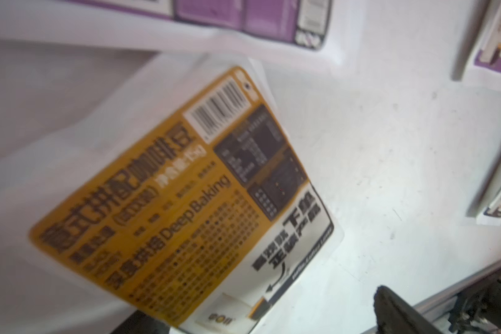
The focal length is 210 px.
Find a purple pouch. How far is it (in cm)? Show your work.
Location: (219, 13)
Endpoints: (175, 14), (241, 14)
Apparent size = 241 - 175 = 66 px
Actual size ≈ 1.9 cm
Depth = focal length × actual size / apparent size = 210 × 1.9 / 66 = 6.0 cm
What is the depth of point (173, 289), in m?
0.08
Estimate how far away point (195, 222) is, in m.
0.08
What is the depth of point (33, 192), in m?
0.06
